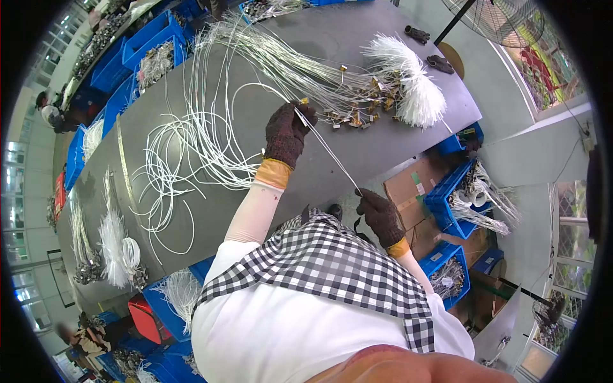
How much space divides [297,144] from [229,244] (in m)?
0.243

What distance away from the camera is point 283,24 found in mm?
684

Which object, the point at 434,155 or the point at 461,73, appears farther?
the point at 434,155

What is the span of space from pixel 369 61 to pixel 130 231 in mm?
1342

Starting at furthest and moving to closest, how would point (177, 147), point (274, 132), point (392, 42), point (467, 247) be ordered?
1. point (467, 247)
2. point (177, 147)
3. point (392, 42)
4. point (274, 132)

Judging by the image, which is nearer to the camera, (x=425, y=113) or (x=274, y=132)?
(x=274, y=132)

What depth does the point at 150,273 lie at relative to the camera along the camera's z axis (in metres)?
0.628

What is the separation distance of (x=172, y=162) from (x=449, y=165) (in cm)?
182.0

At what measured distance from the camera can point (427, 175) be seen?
54.37 inches

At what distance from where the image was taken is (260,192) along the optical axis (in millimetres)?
377

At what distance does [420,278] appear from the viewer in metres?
0.366

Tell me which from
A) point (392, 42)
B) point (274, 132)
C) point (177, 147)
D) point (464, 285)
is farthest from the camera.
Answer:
point (464, 285)

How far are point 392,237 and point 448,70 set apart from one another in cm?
91.3

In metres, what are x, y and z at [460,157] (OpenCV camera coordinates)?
(1.213, -0.280, 1.139)

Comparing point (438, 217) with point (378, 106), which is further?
point (438, 217)

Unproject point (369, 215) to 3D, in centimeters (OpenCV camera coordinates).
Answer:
(15.0, 5.2, 43.1)

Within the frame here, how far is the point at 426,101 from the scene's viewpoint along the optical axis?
1.765 ft

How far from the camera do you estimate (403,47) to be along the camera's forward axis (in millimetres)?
532

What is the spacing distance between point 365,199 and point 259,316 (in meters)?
0.354

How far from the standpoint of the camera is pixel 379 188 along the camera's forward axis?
4.624 feet

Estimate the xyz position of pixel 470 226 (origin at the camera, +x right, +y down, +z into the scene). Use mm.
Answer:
(1211, 237, 1020)

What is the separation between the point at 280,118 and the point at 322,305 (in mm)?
341

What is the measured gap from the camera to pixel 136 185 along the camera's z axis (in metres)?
0.669
